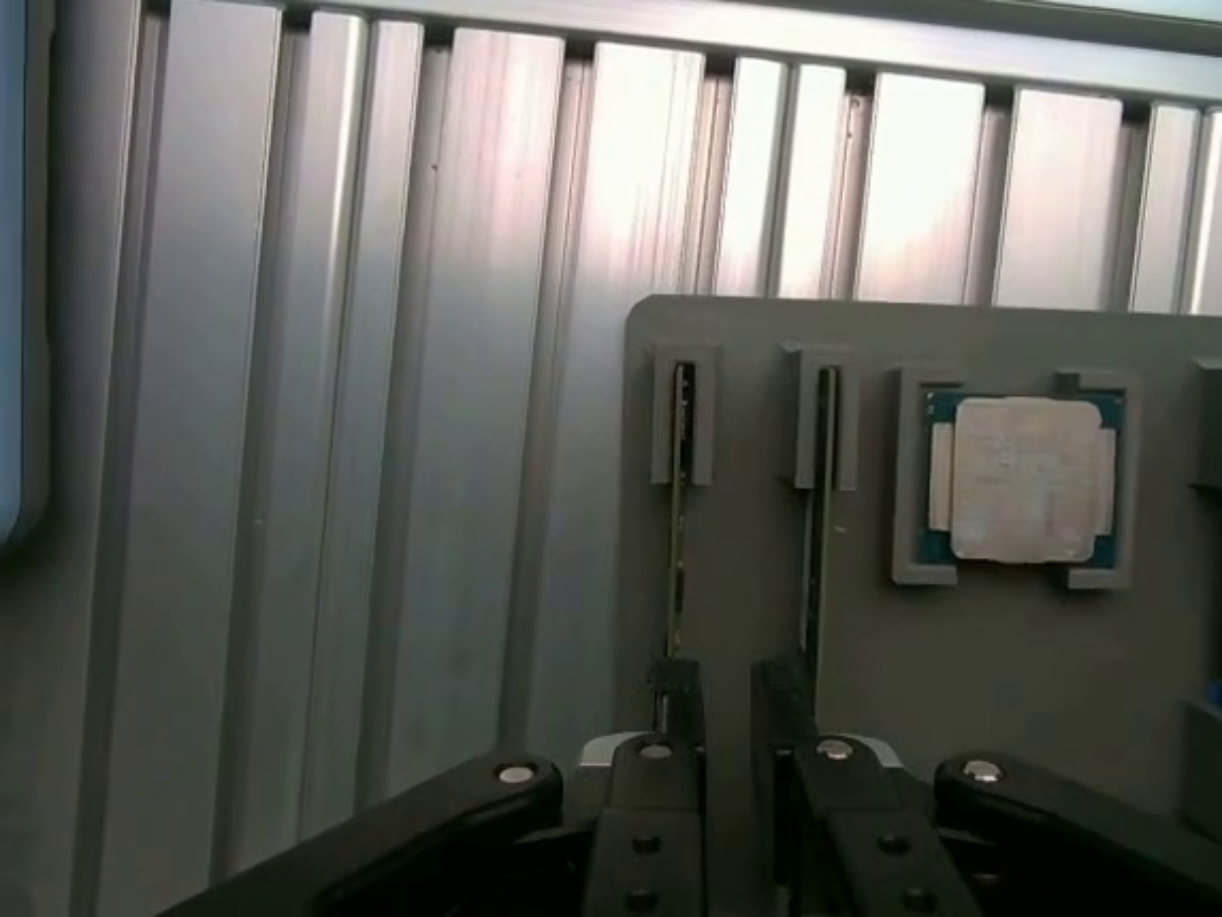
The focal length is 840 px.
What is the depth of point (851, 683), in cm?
23.1
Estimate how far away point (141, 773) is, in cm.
23.9
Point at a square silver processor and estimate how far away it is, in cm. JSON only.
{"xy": [1020, 470], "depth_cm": 21.8}
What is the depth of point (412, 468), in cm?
23.8
